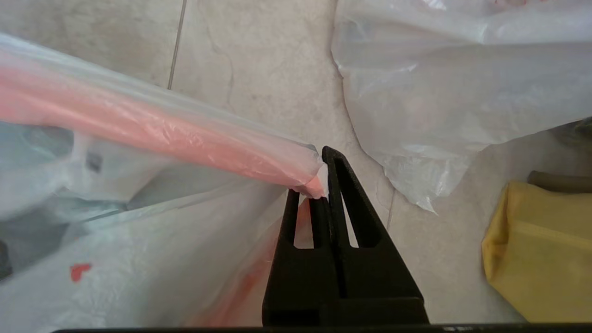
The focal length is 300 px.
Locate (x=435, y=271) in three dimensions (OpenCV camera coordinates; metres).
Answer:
(0.204, 0.153, 0.429)

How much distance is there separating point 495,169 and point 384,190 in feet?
0.593

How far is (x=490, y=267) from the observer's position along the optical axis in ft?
1.381

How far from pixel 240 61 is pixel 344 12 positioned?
133mm

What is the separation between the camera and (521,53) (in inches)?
8.14

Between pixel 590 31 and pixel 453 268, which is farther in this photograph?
pixel 453 268

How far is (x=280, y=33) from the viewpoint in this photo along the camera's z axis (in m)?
0.362

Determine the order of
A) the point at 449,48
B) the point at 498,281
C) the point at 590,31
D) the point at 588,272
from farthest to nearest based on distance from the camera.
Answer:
the point at 498,281 → the point at 588,272 → the point at 449,48 → the point at 590,31

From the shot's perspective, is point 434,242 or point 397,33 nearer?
point 397,33

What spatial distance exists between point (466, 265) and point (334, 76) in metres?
0.340

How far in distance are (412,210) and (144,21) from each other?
40.9 cm

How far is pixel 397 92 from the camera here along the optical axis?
305 millimetres

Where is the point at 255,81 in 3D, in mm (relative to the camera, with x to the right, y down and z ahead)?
(-48, -102, 356)

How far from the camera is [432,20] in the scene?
0.860 feet

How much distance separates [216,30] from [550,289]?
1.678 feet

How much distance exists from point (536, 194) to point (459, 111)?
0.713ft

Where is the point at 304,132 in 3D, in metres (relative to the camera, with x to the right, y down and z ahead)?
(0.011, -0.043, 0.372)

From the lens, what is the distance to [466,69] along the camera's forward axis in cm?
24.4

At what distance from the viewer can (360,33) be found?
12.66 inches

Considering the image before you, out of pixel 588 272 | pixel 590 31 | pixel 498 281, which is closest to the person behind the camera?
pixel 590 31

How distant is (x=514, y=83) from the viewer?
0.219 metres

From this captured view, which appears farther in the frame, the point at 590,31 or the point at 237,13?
the point at 237,13

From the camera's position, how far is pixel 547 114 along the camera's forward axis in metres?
0.220
